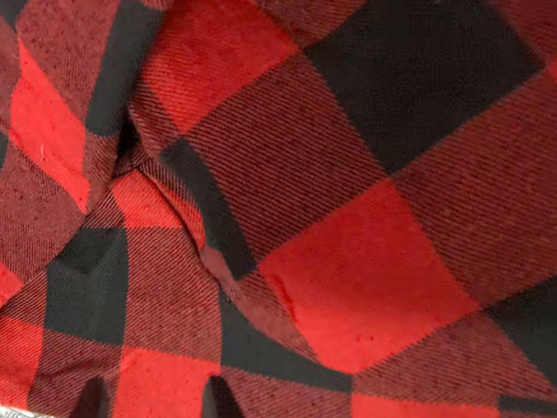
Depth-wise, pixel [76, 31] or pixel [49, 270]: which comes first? It looks like pixel [76, 31] is nearer.
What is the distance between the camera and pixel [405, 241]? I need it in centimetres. 13.2 centimeters, roughly.
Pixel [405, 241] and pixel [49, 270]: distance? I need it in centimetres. The distance is about 12.6 centimeters.
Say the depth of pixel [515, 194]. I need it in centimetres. 13.0 centimeters or so.
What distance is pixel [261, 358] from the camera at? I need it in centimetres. 15.1 centimeters.
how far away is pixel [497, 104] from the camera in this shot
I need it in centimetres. Roughly 12.7 centimeters.
